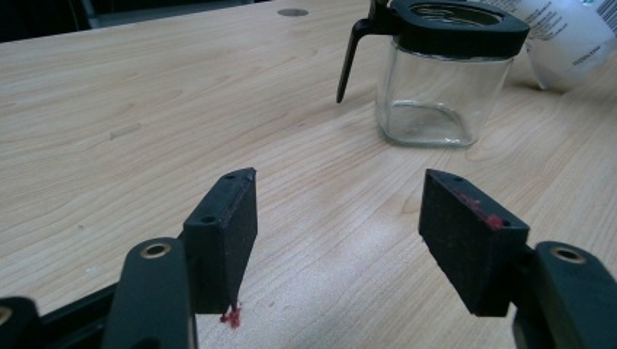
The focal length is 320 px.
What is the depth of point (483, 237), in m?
0.07
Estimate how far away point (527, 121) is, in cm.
26.0
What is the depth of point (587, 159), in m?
0.22
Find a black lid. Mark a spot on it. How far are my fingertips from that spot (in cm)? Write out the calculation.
Where the fingertips would meet: at (335, 195), depth ≈ 11.4 cm
Black lid: at (462, 29), depth ≈ 17.2 cm
Forward = object depth − fingertip depth = 17.2 − 11.4 = 5.8 cm
Right of the fingertips ≈ 7.4 cm
Down from the fingertips ≈ -8.7 cm
Distance = √(forward² + right² + down²) = √(5.8² + 7.4² + (-8.7)²) = 12.8 cm
